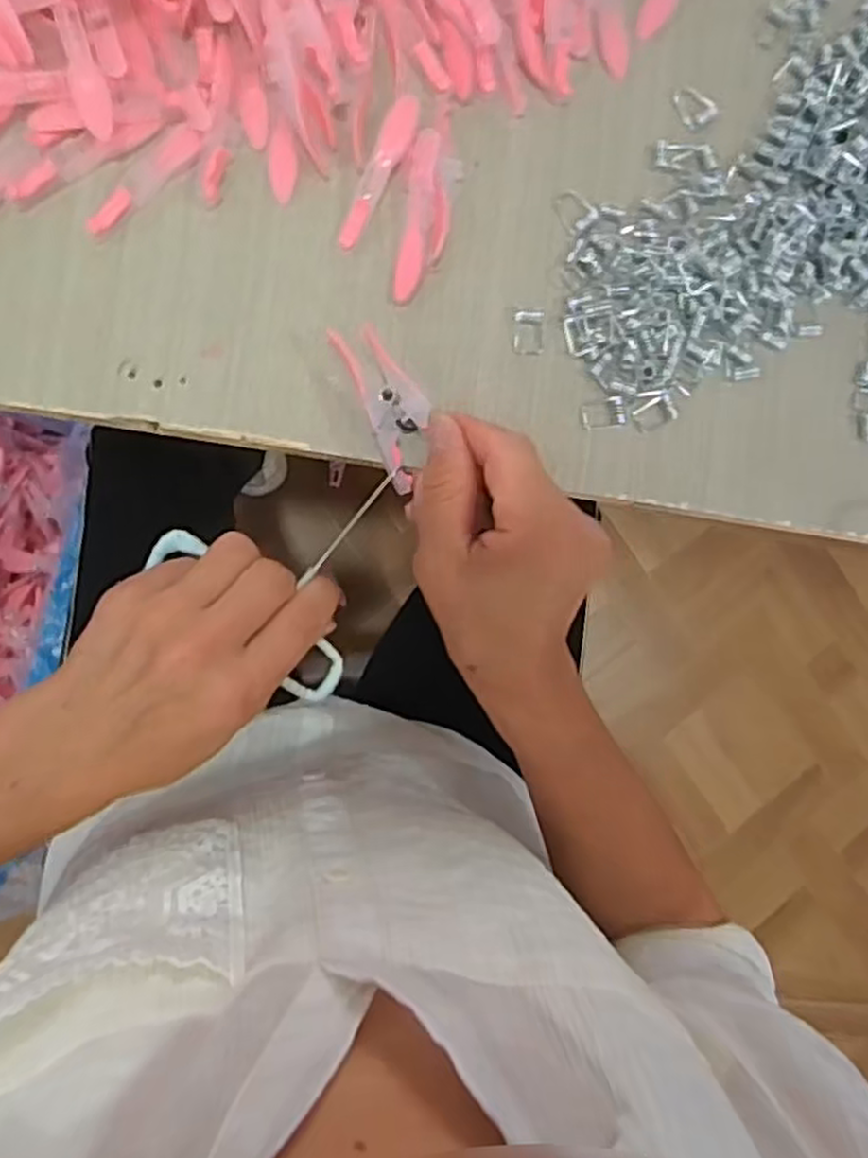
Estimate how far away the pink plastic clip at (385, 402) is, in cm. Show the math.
Opposite edges: (333, 330), (405, 496)
True span ≈ 8.0 cm
Span in the image = √((405 - 333)² + (496 - 330)²) = 181 px
Focal length ≈ 750 px
Depth = focal length · true span / span in the image = 750 · 8.0 / 181 = 33.1 cm
